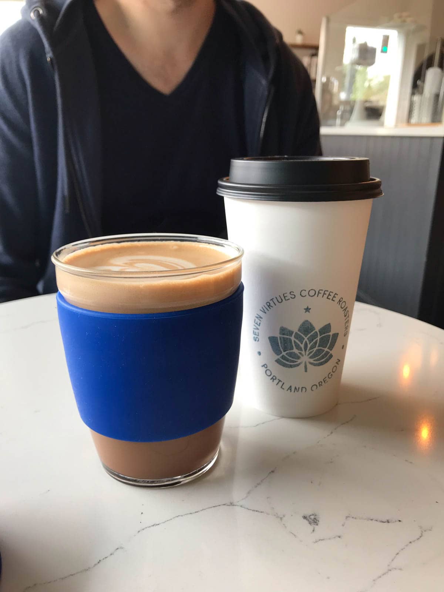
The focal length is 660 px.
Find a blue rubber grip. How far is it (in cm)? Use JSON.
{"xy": [152, 367], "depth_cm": 30.1}
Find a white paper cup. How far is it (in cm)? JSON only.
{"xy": [298, 274], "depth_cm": 35.8}
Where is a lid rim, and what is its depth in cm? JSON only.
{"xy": [301, 191], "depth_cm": 34.0}
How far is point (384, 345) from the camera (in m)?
0.483
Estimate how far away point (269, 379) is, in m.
0.385
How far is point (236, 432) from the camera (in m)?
0.376
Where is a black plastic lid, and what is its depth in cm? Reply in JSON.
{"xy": [299, 179], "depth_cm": 34.3}
